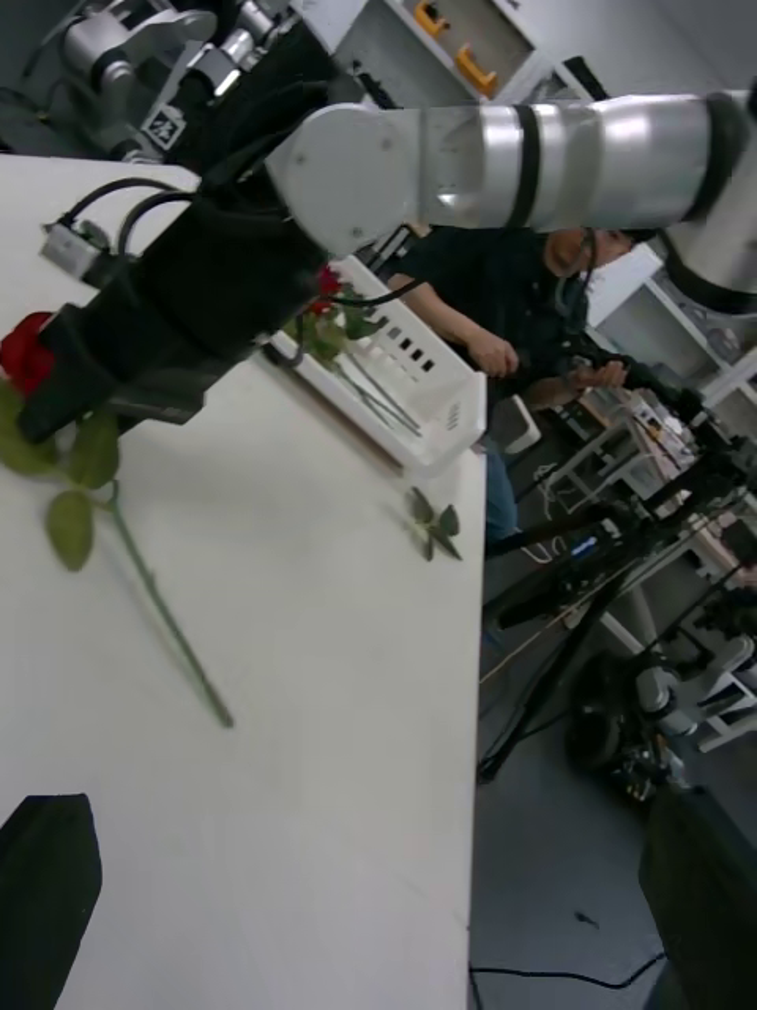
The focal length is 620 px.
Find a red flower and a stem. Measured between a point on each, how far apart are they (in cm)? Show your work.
Red flower: at (22, 355), depth ~ 39.4 cm
Stem: at (212, 696), depth ~ 39.8 cm
Offset in the image plane ~ 25.1 cm
Depth offset = 39.8 - 39.4 = 0.4 cm
Straight-line distance = sqrt(offset in the image plane**2 + depth offset**2) = sqrt(25.1**2 + 0.4**2) = 25.1 cm
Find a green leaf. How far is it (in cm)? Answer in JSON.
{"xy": [70, 524], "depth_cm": 40.0}
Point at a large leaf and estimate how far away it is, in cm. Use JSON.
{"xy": [22, 461], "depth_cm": 40.5}
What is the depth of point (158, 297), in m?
0.348
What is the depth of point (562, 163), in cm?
32.1
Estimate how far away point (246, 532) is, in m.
0.529
